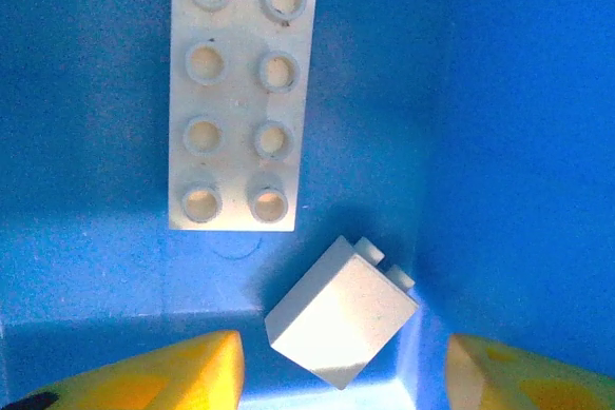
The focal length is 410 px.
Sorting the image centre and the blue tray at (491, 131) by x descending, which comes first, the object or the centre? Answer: the object
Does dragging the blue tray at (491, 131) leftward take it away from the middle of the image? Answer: no
